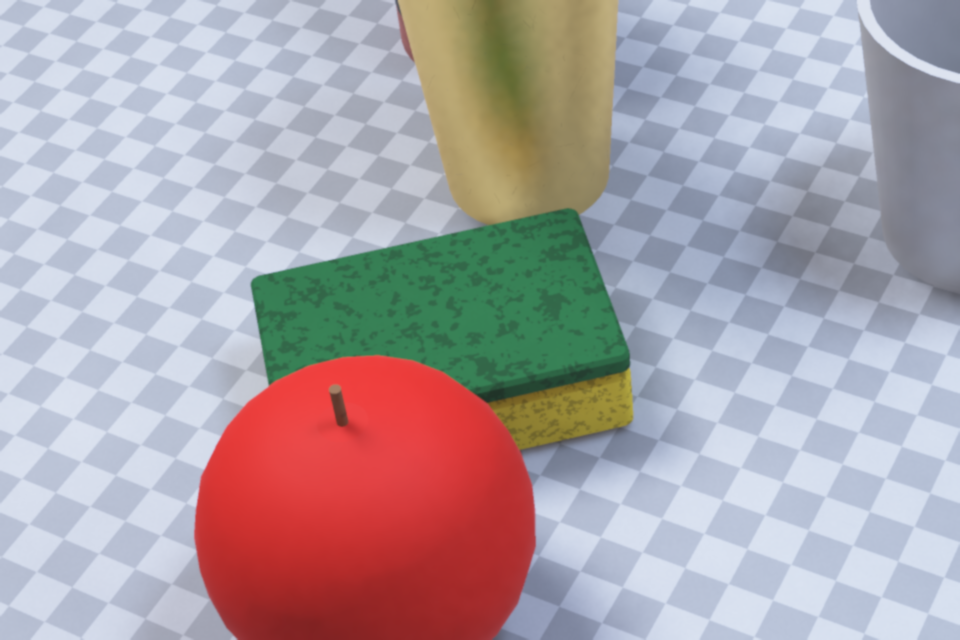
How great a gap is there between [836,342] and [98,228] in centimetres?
20.9

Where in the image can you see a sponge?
[468,321]

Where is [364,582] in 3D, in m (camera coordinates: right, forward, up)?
(-0.023, 0.370, -0.052)

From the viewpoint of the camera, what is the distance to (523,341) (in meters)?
0.449

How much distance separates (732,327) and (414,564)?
0.468ft

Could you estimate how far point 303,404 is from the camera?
1.273 ft

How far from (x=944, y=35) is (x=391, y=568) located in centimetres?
21.6

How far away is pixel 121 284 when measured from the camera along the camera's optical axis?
515 millimetres

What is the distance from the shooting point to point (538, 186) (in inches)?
19.73

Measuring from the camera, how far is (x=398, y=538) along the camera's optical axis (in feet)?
1.218

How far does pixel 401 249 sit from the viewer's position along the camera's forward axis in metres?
0.476

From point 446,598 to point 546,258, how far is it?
118 mm

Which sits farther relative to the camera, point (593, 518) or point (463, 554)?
point (593, 518)

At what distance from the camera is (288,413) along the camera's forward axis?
15.24 inches

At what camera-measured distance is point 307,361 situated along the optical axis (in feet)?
1.482

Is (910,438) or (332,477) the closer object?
(332,477)

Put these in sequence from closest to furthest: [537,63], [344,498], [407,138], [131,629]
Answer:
[344,498]
[131,629]
[537,63]
[407,138]

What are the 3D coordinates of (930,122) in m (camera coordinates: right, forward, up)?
(0.105, 0.438, 0.046)
